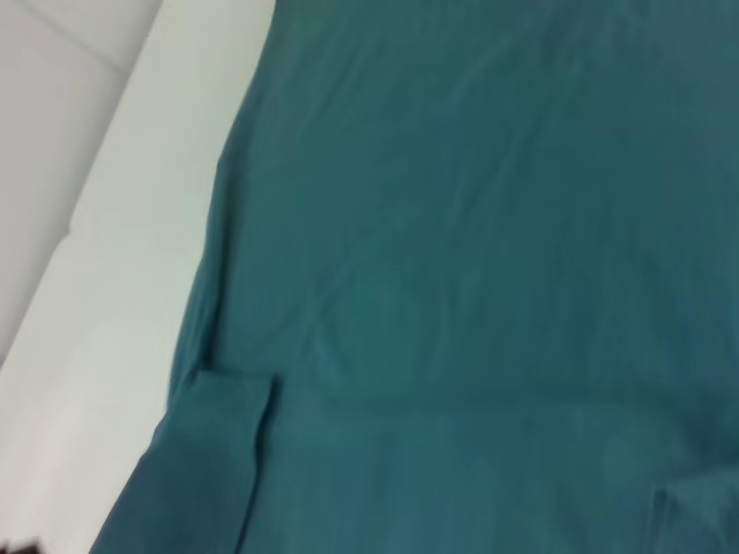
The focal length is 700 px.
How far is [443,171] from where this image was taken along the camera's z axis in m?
0.44

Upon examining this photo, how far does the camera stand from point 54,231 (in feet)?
2.68

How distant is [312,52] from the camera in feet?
2.01

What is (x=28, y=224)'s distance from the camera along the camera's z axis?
0.80m

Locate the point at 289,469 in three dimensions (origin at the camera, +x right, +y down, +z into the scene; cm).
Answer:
(-5.1, 11.1, 41.3)

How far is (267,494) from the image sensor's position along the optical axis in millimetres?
415

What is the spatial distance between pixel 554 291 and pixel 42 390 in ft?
1.71

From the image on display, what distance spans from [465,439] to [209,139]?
439 millimetres

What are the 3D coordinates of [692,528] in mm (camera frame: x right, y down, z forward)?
(117, 92, 261)

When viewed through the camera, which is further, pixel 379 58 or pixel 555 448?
pixel 379 58

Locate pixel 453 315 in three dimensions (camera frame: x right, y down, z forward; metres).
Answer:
(0.042, 0.020, 0.383)

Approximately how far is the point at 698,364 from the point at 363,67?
0.36 metres

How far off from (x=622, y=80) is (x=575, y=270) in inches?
4.45

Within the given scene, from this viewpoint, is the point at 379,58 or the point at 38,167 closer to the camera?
the point at 379,58

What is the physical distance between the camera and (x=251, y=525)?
41.2cm

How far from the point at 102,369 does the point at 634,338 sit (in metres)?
0.46

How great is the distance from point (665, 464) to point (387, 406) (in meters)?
0.15

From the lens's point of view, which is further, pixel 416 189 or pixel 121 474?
pixel 121 474

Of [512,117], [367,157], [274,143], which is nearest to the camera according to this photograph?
[512,117]

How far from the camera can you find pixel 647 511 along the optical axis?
0.28m

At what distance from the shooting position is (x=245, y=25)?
729 millimetres

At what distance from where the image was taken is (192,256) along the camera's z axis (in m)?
0.59

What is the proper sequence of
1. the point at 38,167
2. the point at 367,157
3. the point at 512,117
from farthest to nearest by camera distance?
1. the point at 38,167
2. the point at 367,157
3. the point at 512,117
